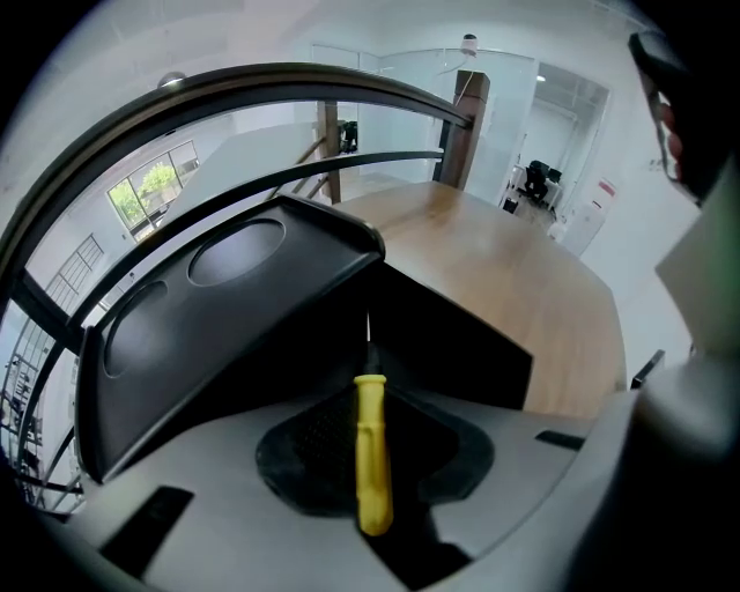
<question>How far away does the screwdriver at x=370, y=451 sit from the point where this was shot? Round it. Tell me briefly.</question>
<answer>The depth of the screwdriver at x=370, y=451 is 8 centimeters.</answer>
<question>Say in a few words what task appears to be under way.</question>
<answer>handling a yellow-handled tool</answer>
<question>Let me know the depth of the spot at x=493, y=172. Round it. Use a full sentence.</question>
<answer>From the viewpoint of this photo, the spot at x=493, y=172 is 183 centimeters away.</answer>
<question>What's the range from the camera to the spot at x=248, y=326? Round it. Use a full sentence.</question>
<answer>Relative to the camera, the spot at x=248, y=326 sits at a depth of 7 centimeters.</answer>
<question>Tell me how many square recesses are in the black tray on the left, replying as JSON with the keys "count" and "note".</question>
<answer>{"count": 0, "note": "The tray's visible recesses are round, not square; there are two of them."}</answer>
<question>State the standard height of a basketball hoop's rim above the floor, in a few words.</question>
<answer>10 feet (about 3.05 m)</answer>
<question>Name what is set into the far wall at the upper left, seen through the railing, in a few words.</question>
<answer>a window with greenery outside</answer>
